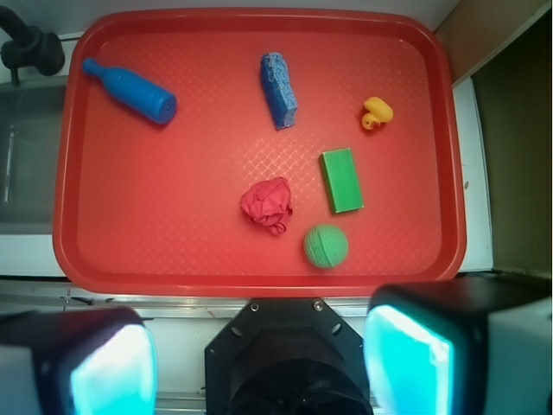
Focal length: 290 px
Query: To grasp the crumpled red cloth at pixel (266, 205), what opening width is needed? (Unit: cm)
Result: Approximately 4.5 cm.
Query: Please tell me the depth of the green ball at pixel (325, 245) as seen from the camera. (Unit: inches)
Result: About 9.6 in.
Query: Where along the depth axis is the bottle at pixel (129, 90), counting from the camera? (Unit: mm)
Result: Its depth is about 269 mm.
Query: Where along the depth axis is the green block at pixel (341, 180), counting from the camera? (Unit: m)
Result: The depth is 0.272 m.
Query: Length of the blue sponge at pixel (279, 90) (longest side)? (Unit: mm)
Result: About 74 mm.
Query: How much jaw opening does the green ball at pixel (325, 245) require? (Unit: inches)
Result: I'd say 1.5 in.
